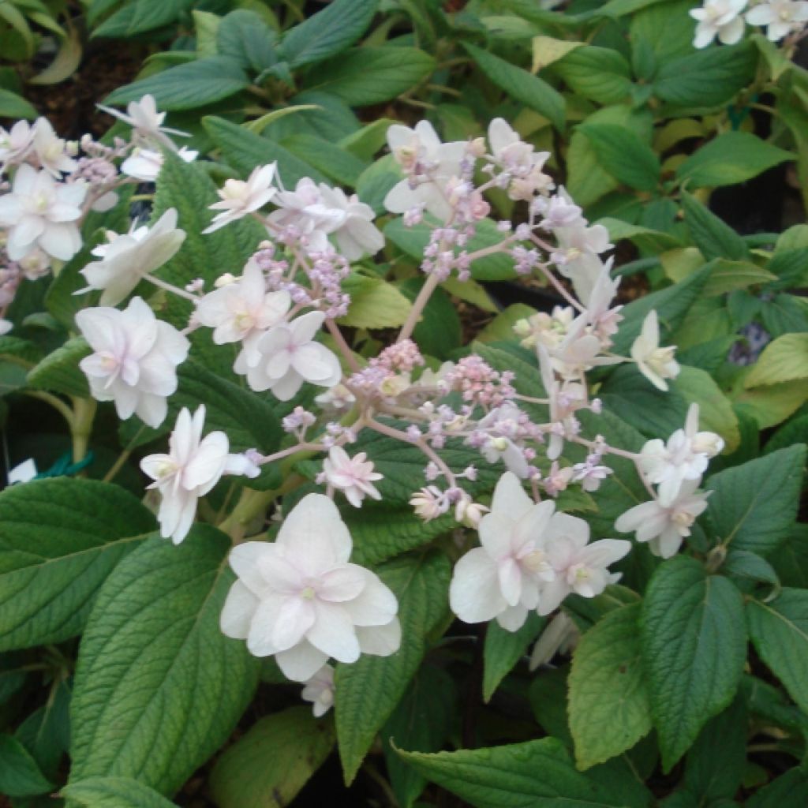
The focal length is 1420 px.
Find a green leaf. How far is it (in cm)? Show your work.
Pixel: (160, 666)
Edges: (133, 775), (196, 525)
Size in pixels = sqrt((196 - 133)^2 + (775 - 525)^2) = 258 px
True size ≈ 5.9 cm
Distance = focal length * true size / size in pixels = 1420 * 5.9 / 258 = 32.5 cm
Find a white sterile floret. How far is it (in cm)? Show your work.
Pixel: (308, 596)
Edges: (245, 542), (388, 655)
Size in pixels = sqrt((388 - 245)^2 + (655 - 542)^2) = 182 px
True size ≈ 3.7 cm
Distance = focal length * true size / size in pixels = 1420 * 3.7 / 182 = 28.9 cm
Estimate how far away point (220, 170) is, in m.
0.421
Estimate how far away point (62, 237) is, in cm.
37.4
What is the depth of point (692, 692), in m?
0.328
